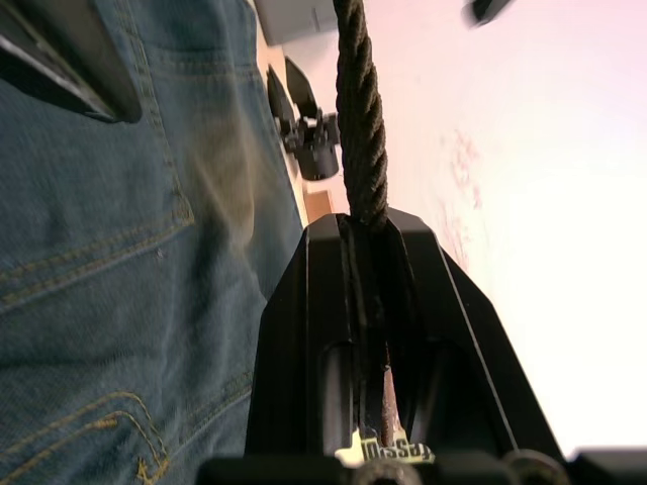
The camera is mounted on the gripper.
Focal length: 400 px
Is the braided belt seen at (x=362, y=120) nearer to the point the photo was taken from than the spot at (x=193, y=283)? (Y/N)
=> Y
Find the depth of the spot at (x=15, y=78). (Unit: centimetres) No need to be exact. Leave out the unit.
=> 7
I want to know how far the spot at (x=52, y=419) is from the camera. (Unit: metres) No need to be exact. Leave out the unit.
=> 0.11
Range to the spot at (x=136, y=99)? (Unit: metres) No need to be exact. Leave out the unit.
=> 0.09
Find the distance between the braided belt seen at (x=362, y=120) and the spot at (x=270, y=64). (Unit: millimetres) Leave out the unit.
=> 444
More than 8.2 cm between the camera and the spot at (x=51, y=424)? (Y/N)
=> Y
